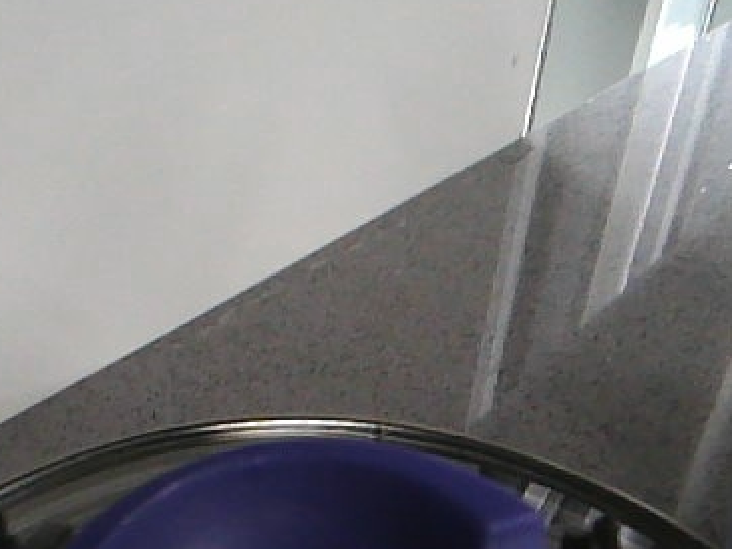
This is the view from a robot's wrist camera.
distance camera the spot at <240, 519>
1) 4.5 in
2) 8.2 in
1)
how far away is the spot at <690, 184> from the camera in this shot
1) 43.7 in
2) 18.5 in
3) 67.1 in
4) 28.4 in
4)
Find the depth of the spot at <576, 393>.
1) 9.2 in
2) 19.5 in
2)
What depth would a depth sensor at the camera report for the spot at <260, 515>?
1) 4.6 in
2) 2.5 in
1)
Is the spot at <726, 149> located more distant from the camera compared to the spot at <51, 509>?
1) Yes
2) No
1)
